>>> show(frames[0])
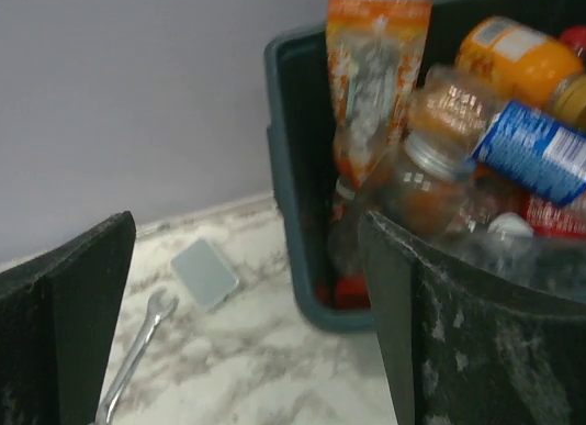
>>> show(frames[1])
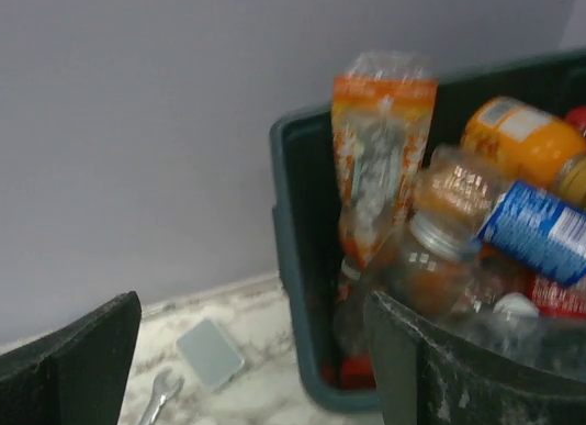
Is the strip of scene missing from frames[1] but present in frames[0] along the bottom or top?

bottom

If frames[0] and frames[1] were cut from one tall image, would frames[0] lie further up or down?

down

